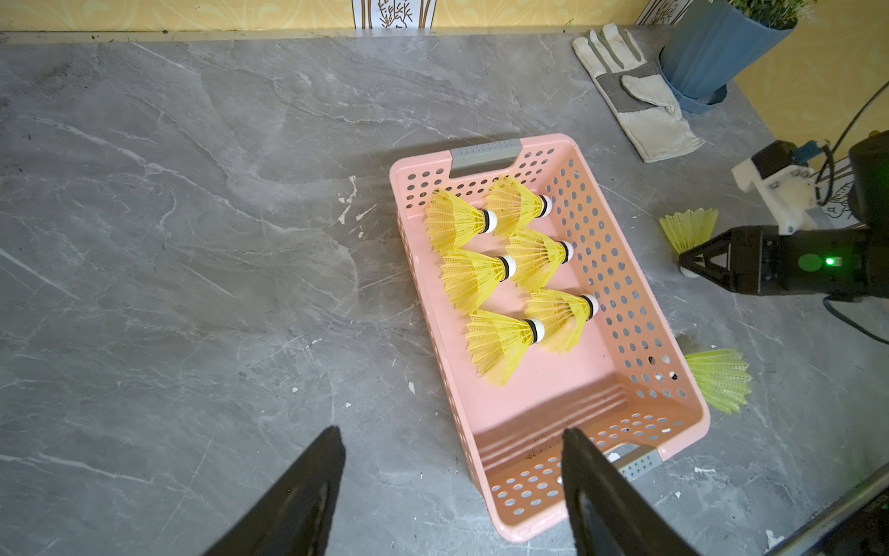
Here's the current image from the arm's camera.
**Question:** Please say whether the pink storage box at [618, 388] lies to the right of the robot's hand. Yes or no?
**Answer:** Yes

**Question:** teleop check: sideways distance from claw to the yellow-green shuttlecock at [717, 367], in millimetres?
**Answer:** right 305

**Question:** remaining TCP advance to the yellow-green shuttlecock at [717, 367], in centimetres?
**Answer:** 20.1

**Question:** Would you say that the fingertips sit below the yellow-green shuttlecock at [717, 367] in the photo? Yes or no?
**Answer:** Yes

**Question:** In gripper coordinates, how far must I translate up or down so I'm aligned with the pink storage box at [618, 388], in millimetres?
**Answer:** down 178

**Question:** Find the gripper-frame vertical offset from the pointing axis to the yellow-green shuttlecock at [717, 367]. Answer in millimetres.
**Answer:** down 162

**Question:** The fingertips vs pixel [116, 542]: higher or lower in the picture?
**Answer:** Higher

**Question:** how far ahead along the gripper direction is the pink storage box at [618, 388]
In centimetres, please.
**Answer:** 18.9

